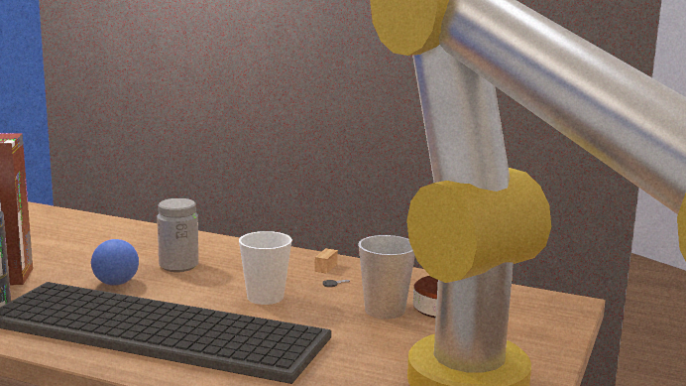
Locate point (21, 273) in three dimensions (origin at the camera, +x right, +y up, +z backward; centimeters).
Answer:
(-46.4, -11.6, -128.5)

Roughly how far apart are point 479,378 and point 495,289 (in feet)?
0.34

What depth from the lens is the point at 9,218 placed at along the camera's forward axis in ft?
4.13

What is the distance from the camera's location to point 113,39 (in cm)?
186.5

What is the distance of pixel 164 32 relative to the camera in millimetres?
1812

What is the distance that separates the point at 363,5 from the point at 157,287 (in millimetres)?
665

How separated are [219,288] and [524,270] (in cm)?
62.0

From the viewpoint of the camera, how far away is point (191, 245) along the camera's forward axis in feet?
4.41

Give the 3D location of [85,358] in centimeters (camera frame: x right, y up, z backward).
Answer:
(-31.1, -20.0, -107.4)

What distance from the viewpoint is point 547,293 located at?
1.30 meters

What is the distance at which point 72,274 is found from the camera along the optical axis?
4.373 ft

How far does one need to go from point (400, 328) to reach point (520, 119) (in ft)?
1.82

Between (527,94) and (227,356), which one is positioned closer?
(527,94)

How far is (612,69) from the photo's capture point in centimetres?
75.0

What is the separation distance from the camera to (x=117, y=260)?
1.26m
